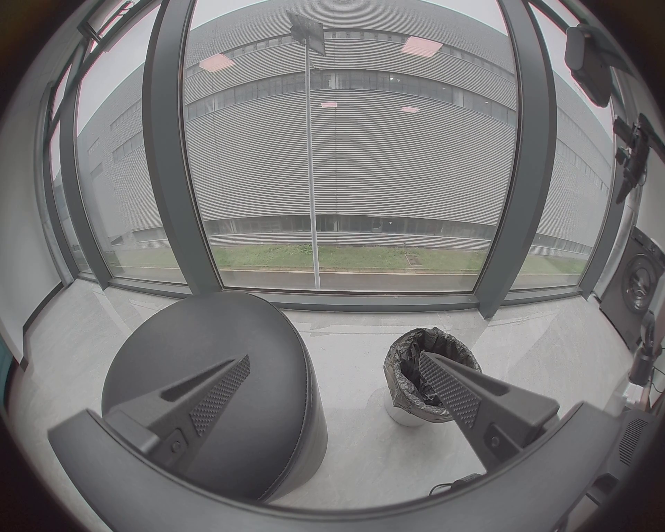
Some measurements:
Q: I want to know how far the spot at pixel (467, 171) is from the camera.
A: 22.0in
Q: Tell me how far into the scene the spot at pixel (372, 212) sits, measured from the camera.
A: 26.9in
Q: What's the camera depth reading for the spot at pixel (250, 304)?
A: 10.3in
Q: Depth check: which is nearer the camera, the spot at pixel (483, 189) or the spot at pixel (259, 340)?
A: the spot at pixel (259, 340)
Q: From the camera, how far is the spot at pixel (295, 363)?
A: 7.4in
